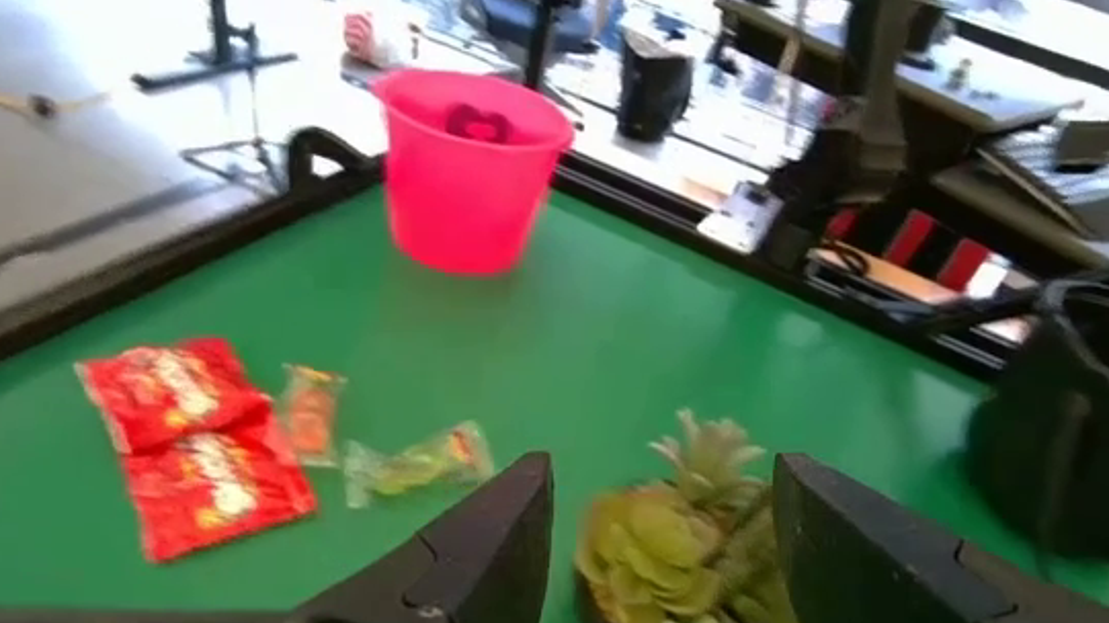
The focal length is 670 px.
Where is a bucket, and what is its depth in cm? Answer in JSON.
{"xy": [490, 177], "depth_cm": 46.7}
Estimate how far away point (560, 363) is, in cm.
47.5
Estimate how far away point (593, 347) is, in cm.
49.9
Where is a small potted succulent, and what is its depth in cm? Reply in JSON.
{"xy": [679, 566], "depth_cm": 27.5}
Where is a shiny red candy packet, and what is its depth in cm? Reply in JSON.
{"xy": [169, 392], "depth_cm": 35.8}
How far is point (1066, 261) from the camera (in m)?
0.775
